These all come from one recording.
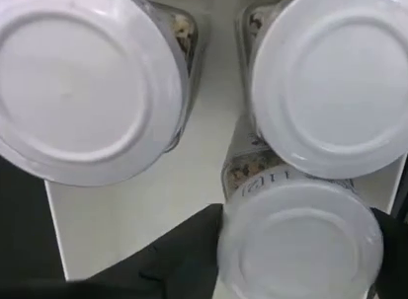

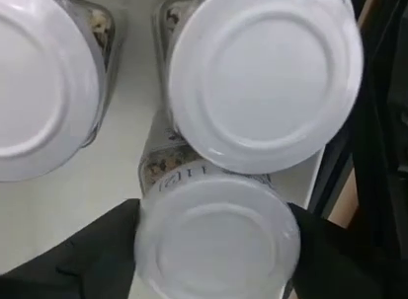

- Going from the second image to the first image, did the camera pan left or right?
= left
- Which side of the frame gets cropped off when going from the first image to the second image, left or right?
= left
